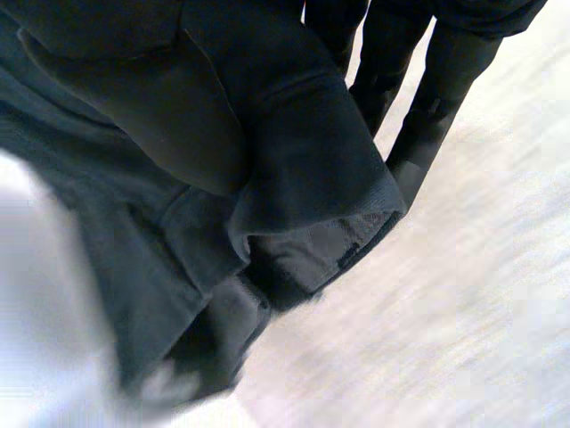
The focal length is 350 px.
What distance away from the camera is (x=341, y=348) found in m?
0.55

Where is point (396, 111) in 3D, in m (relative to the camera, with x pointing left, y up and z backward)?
(-0.176, 0.154, -0.537)

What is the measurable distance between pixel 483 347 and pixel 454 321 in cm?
5.2

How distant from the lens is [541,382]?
485mm

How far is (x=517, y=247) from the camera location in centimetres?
49.6

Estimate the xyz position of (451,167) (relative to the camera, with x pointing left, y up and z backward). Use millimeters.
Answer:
(-252, 65, -518)

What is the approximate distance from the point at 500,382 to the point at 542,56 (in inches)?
18.42

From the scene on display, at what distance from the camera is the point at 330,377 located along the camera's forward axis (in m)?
0.55

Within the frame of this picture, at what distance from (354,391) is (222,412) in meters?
0.20

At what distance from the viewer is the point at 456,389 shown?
50.8 centimetres

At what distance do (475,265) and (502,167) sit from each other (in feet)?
0.48

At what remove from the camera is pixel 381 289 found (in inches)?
21.06

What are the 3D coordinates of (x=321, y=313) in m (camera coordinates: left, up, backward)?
(-0.062, -0.161, -0.554)

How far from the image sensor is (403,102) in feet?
1.76

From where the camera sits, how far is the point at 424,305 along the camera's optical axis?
52.1 centimetres

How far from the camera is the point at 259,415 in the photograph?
0.57 metres

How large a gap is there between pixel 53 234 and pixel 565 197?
2.382ft

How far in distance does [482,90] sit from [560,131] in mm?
119
